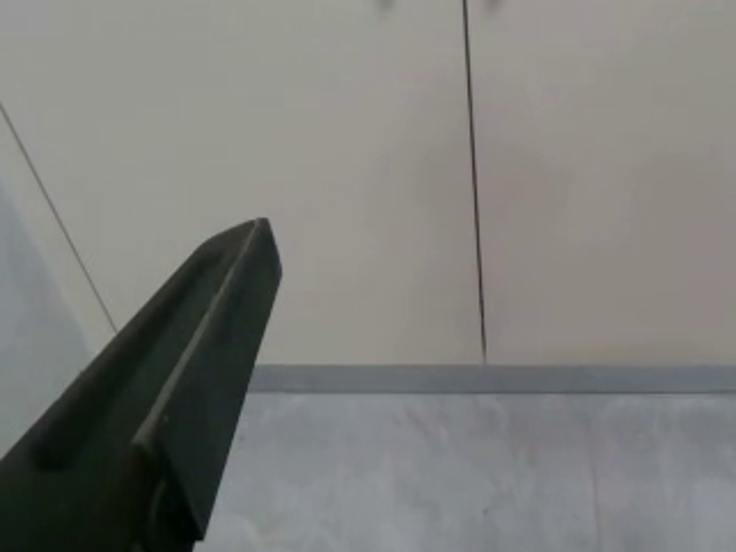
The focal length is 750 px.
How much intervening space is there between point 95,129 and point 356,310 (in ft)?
0.945

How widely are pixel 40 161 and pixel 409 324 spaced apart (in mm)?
367

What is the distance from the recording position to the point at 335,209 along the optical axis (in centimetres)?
70.0

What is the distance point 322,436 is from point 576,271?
373mm

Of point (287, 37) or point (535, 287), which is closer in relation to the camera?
point (287, 37)

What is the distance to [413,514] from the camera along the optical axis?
31.92 inches

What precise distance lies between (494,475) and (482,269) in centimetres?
25.5

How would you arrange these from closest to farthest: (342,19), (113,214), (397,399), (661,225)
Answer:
(342,19), (661,225), (113,214), (397,399)

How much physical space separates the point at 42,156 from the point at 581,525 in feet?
2.062

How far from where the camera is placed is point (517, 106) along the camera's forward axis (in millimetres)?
601

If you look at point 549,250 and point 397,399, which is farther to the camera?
point 397,399

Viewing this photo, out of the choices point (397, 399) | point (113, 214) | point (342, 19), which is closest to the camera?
point (342, 19)

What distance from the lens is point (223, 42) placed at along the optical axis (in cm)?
60.9

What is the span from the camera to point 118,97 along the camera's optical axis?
657 mm

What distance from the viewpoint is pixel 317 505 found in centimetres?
83.6

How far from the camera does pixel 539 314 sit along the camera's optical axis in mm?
751

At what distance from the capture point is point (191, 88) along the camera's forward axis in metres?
0.641

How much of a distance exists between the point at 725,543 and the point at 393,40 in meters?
0.595

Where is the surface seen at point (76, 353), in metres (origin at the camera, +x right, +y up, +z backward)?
(-0.292, -0.080, -0.825)

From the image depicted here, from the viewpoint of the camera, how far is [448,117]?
0.618m

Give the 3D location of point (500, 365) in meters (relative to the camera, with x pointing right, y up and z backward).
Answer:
(0.146, -0.099, -0.809)

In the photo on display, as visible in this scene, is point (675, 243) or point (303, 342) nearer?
point (675, 243)

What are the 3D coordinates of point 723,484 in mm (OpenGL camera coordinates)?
(390, -232, -770)
